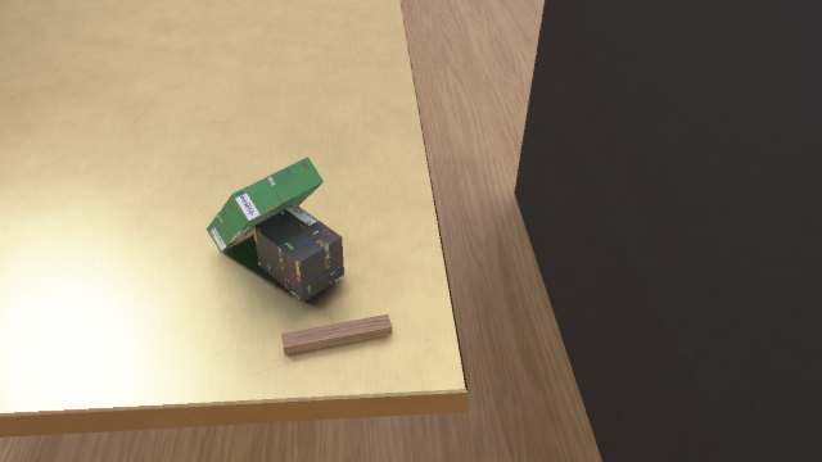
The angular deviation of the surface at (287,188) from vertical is 50 deg.
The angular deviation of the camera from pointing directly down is 50 deg.
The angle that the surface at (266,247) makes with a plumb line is 1 deg.
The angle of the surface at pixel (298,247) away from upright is 90 deg.
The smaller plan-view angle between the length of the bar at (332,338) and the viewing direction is 74 deg.
